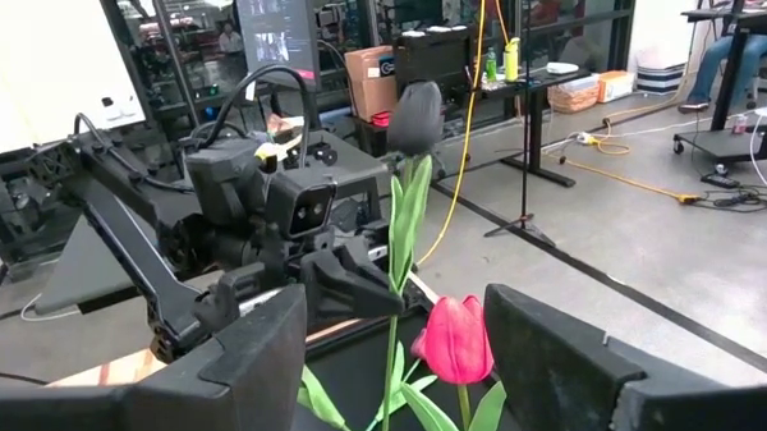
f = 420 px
1. From the hand camera, give the thin green stem @ (462, 388)'s vertical offset from the gripper centerline.
down by 0.10 metres
2. Along the approach axis, how far is the thin green stem @ (462, 388) ahead of the jaws?
0.08 metres
3. you're the gripper. is the red tulip @ (453, 339) less than 0.05 metres from your fingertips? Return a boolean.
false
4. Looking at the image, is the thin green stem @ (462, 388) situated on the gripper's left or right?
right
